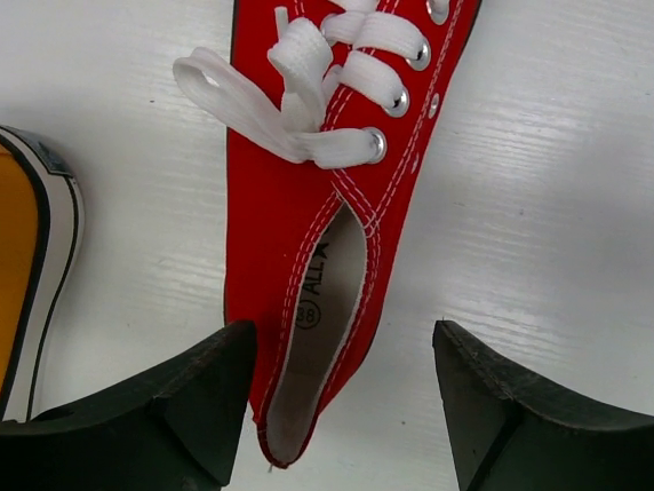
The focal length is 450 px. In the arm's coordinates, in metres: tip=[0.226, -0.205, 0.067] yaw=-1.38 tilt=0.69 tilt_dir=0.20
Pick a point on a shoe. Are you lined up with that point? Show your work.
Shoe: at (36, 197)
Spot straight below the gripper: (349, 291)
Offset right in the picture ≈ -0.120 m
Offset up in the picture ≈ 0.045 m
Picture right, in the arm's axes = (cos(yaw), sin(yaw)) = (cos(-1.38), sin(-1.38)) = (0.190, -0.982)
Picture up, in the arm's axes = (-sin(yaw), cos(yaw)) = (0.982, 0.190)
Move = offset right × picture right + offset up × picture up = -0.120 × (0.190, -0.982) + 0.045 × (0.982, 0.190) = (0.021, 0.126) m
New position = tip + move = (0.226, -0.205) + (0.021, 0.126) = (0.247, -0.079) m
Distance to move = √(0.021² + 0.126²) = 0.128 m
Lined up (within 0.02 m)? 0.128 ≥ 0.02, so no
